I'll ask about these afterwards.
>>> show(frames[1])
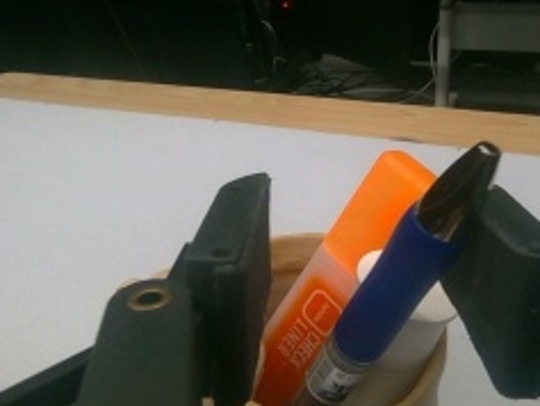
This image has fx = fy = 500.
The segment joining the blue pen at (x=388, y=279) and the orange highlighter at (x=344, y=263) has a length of 40 millimetres.
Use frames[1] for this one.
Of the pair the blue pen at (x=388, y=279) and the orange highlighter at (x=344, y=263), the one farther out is the orange highlighter.
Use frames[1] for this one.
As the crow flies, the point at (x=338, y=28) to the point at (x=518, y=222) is 1986 millimetres.
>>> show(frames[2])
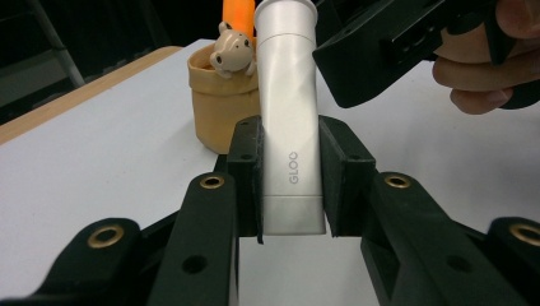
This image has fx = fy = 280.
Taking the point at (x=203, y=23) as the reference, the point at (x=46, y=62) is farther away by 341 millimetres.
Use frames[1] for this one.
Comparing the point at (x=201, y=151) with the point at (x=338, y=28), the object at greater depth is the point at (x=338, y=28).
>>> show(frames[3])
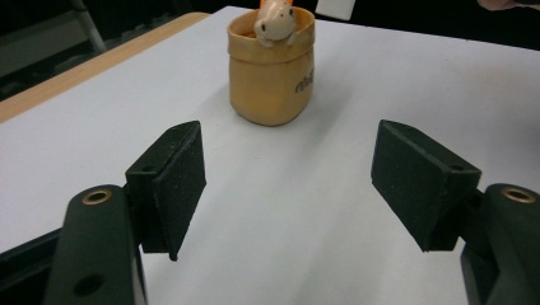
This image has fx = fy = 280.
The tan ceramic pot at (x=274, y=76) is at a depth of 217 millimetres.
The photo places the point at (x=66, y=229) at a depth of 61 millimetres.
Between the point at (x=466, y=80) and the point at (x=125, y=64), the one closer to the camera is the point at (x=466, y=80).
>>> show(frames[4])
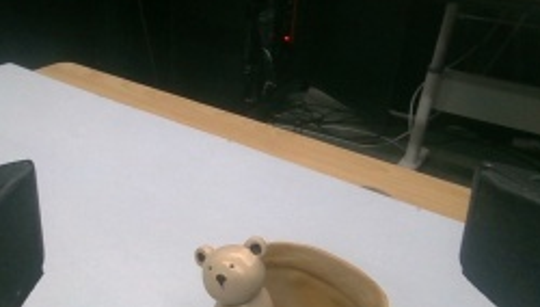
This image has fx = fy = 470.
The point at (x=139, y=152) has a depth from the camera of 469 millimetres.
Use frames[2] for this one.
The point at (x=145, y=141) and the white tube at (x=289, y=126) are 230 millimetres apart.
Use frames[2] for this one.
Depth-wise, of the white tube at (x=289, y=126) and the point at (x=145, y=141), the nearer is the white tube at (x=289, y=126).
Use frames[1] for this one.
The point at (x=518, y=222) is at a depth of 77 millimetres.
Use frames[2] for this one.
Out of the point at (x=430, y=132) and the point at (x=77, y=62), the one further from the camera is the point at (x=77, y=62).
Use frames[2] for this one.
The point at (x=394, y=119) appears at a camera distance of 268 millimetres.
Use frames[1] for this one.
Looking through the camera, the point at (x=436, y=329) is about 96 millimetres away.
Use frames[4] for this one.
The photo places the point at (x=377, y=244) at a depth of 385 millimetres.
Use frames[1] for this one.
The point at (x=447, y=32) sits 1541 millimetres from the camera.
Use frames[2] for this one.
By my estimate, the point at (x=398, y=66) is 93 millimetres from the camera.
